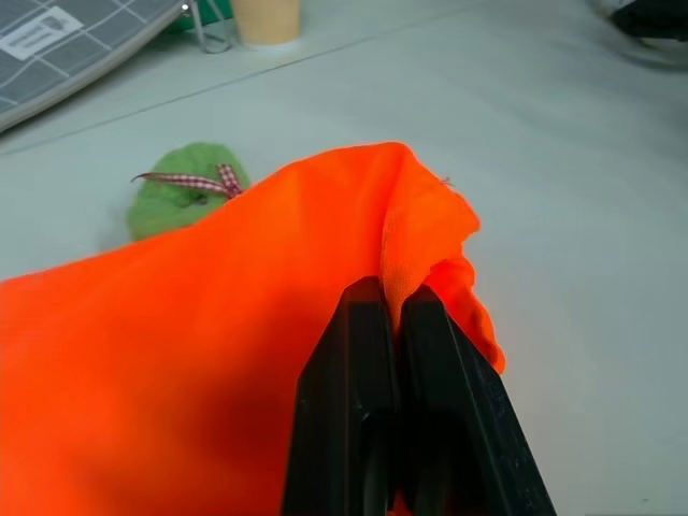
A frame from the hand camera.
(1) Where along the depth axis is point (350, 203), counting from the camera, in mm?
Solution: 131 millimeters
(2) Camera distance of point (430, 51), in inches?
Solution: 14.1 inches
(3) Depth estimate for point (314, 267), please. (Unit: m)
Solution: 0.132 meters
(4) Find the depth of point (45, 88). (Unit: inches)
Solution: 10.7 inches
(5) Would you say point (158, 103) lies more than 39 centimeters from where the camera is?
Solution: No
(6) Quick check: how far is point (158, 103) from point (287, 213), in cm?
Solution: 20.4 centimeters
